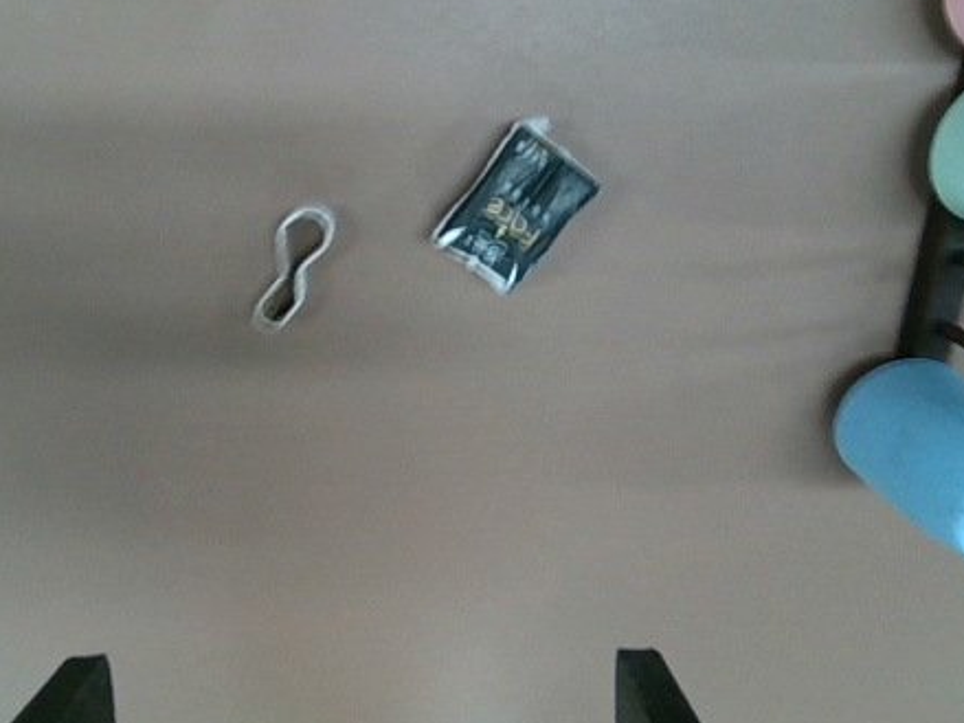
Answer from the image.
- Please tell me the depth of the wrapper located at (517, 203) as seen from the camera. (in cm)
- It's roughly 43 centimeters from the lens.
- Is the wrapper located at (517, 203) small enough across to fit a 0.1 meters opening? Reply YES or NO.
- YES
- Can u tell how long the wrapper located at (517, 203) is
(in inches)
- I'd put the wrapper located at (517, 203) at 3 inches.
